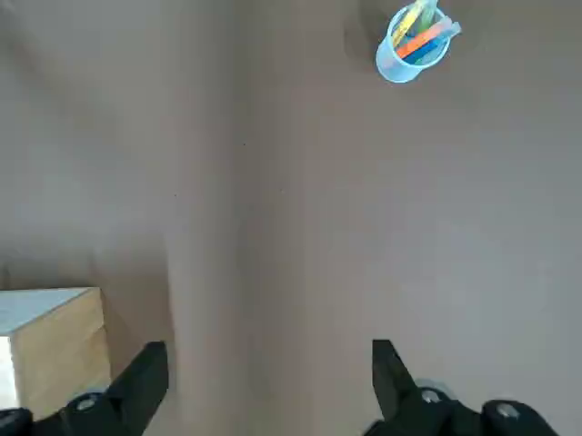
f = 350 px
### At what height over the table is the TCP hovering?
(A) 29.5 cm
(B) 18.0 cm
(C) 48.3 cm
C

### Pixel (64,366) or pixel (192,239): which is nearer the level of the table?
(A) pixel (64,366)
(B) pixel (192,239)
B

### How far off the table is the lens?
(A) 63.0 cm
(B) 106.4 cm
A

